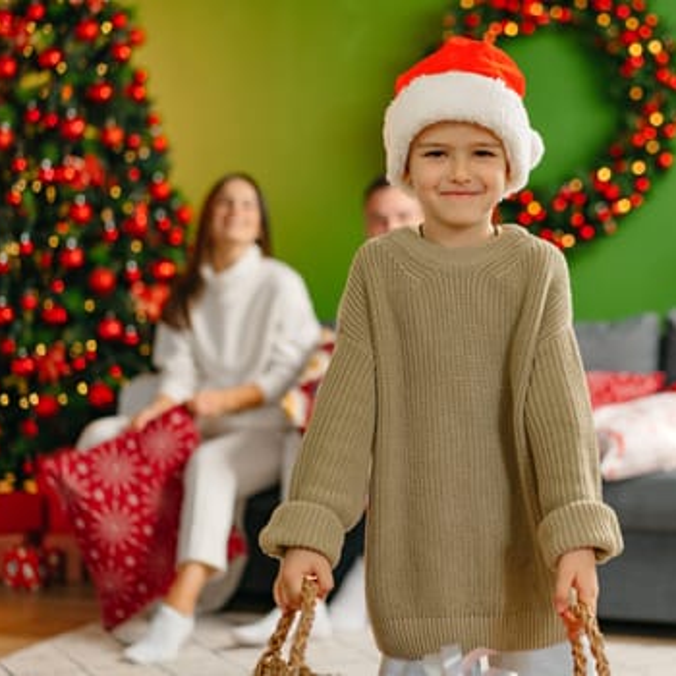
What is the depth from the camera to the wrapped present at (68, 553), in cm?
408.2
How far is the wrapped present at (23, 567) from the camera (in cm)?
395.3
